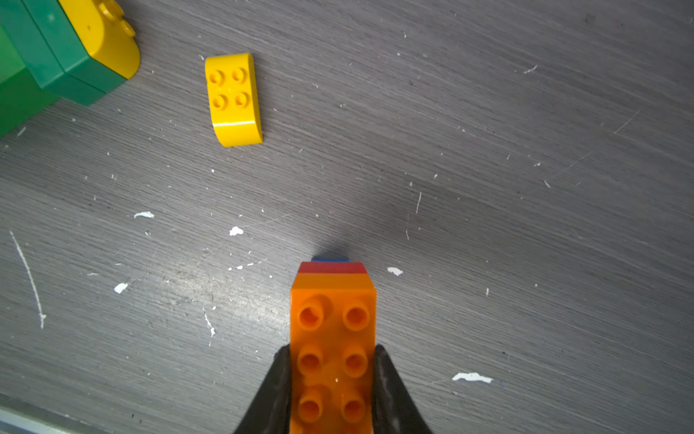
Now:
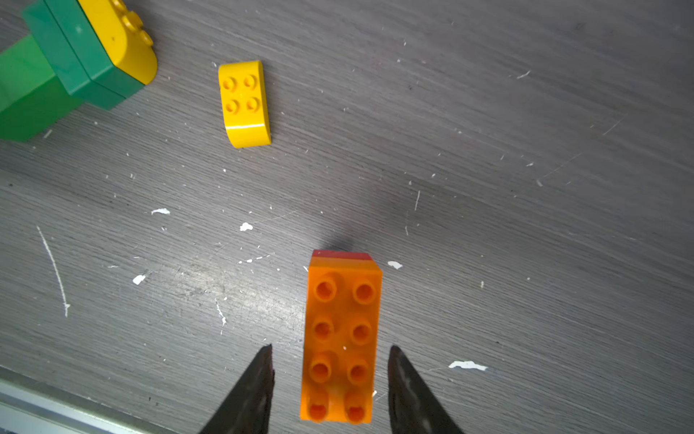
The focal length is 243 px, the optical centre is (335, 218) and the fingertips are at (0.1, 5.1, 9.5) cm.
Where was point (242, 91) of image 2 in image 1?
[231, 86]
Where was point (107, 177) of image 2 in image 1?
[86, 178]
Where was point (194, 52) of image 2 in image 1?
[180, 44]
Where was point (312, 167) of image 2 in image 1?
[307, 167]
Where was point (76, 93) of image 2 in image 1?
[48, 86]
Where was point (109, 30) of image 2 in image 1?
[84, 19]
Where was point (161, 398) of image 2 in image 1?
[145, 414]
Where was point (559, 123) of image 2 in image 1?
[567, 120]
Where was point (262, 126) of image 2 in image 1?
[252, 123]
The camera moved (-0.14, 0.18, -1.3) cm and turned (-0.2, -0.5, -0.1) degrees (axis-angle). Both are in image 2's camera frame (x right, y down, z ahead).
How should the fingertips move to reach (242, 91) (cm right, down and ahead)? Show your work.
Match in image 1: (231, 86)
Lens distortion: small
Without the rotation = (231, 86) rotated by (0.2, 0.5, 0.1) degrees = (234, 85)
Parallax in x = 234 − 242 = -8 px, too small to triangulate
Depth ≈ 18.7 cm
Right of the camera ≈ -7.1 cm
Down from the camera ≈ -9.1 cm
From the fingertips = (right, down, depth) − fingertips = (-7.1, -9.1, 18.7) − (0.1, 5.1, 9.5) = (-7.2, -14.2, 9.2) cm
Between the fingers? no
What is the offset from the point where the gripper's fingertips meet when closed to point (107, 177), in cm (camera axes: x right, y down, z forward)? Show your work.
Match in image 1: (86, 178)
Lens distortion: small
Without the rotation = (86, 178) rotated by (0.2, 0.5, 0.1) degrees = (90, 177)
Parallax in x = 90 − 107 = -17 px
Pixels from centre = 90 − 335 = -245 px
Depth = (focal length × move right − pixels from centre × move ahead) / parallax = (243 × (-0.14) − (-245) × (-1.3)) / (-17) = (-34.02 − 318.5) / (-17) = -352.52 / (-17) = 20.7 cm
Right of the camera ≈ -19.4 cm
Down from the camera ≈ -3.3 cm
From the fingertips = (right, down, depth) − fingertips = (-19.4, -3.3, 20.7) − (0.1, 5.1, 9.5) = (-19.5, -8.4, 11.2) cm
Between the fingers? no
